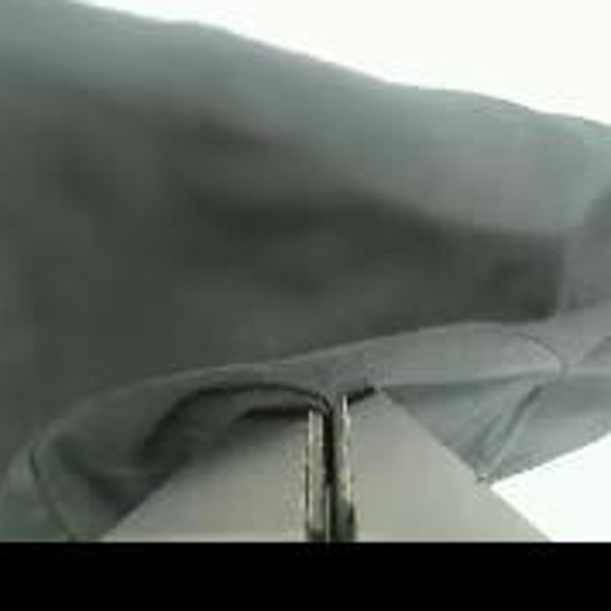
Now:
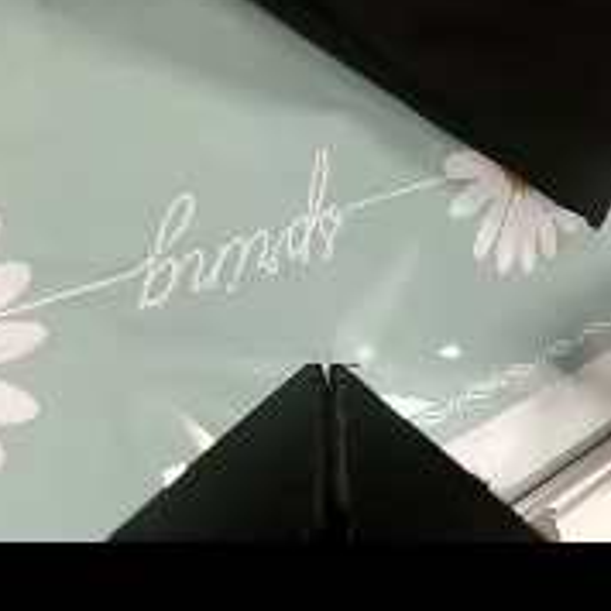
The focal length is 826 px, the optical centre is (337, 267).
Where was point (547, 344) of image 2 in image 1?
out of view
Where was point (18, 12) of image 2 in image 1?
out of view
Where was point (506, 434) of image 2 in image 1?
out of view
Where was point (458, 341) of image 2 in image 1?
out of view
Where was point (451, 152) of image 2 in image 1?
out of view
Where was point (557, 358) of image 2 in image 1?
out of view
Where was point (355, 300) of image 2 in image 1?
out of view
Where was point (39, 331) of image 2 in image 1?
out of view
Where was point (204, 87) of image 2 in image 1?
out of view
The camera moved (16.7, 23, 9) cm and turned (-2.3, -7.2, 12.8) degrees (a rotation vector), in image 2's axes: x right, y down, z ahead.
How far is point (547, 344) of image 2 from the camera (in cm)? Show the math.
Same point in image 1: out of view, so can't triangulate
Estimated depth ~ 44.0 cm
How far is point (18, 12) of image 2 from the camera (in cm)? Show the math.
Same point in image 1: out of view, so can't triangulate
Estimated depth ~ 24.8 cm
